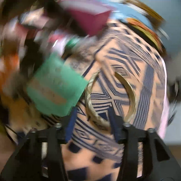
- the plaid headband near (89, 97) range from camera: 8.2 in.
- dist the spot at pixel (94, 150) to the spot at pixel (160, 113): 11.1 in.
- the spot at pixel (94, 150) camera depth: 6.6 in.
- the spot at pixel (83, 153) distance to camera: 6.4 in.
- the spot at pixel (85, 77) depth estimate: 9.0 in.
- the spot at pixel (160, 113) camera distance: 9.6 in.
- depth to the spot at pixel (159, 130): 8.7 in.
